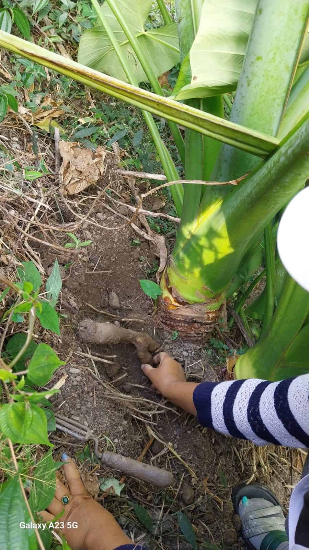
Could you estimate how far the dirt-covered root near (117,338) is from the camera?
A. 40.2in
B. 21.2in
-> A
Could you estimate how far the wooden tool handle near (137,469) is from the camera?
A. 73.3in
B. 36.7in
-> B
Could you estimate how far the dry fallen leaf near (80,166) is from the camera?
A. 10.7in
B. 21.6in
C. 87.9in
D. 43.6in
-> D
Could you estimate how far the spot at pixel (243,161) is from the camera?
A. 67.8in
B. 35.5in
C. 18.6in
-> B
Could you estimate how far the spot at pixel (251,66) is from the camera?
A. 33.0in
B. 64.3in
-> A
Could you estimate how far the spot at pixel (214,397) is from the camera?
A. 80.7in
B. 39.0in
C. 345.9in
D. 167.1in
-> B
